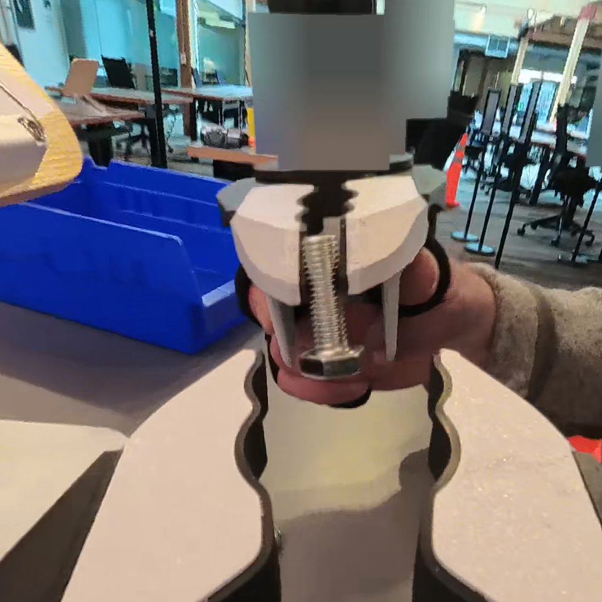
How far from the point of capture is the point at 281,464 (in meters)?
0.30

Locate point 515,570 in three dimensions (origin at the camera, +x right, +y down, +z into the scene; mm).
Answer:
(30, 38, 61)

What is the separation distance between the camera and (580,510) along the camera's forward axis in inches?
2.75

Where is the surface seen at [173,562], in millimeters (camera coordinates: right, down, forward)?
(-18, 38, 67)

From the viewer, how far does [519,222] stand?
4.87 meters

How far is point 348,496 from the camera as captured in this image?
27.6 centimetres

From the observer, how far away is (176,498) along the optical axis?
0.08 m

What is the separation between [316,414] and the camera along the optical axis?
0.36 metres

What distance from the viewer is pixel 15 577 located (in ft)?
0.22

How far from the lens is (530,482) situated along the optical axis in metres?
0.08

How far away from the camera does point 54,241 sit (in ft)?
1.41

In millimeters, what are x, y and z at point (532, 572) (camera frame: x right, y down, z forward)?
(32, 38, 60)
